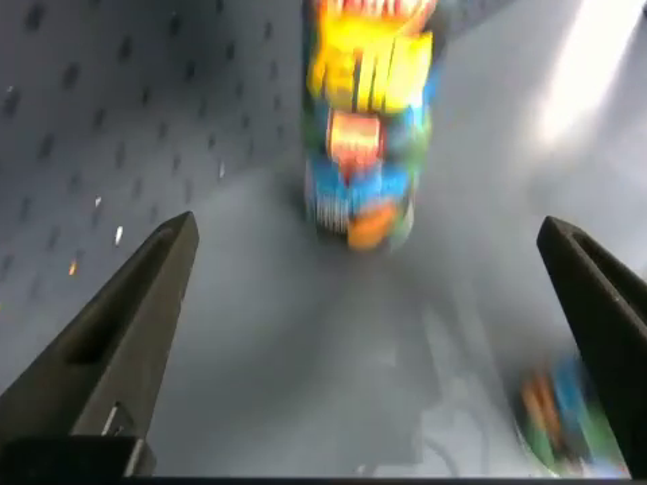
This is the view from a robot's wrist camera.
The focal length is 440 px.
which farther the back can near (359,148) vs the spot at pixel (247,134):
spot at pixel (247,134)
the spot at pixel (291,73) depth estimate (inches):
11.5
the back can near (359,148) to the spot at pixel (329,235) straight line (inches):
3.0
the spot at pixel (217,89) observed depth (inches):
10.5
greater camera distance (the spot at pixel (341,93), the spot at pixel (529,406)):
spot at pixel (529,406)
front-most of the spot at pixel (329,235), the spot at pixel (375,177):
spot at pixel (375,177)
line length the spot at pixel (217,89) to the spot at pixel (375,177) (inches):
4.8
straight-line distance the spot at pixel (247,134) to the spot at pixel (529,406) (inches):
9.2
